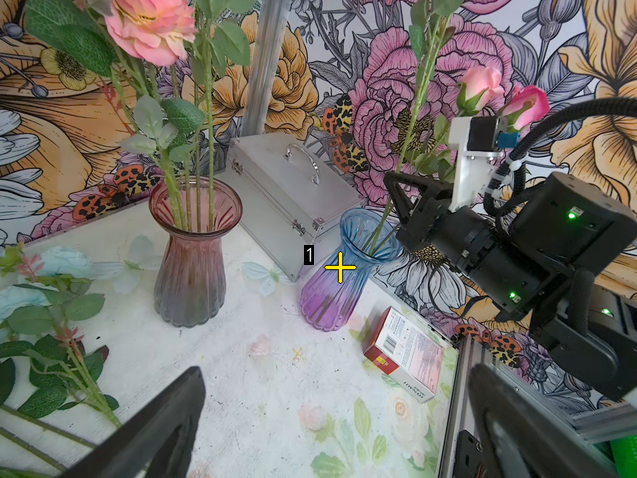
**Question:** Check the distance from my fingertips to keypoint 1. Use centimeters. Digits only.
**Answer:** 34.3

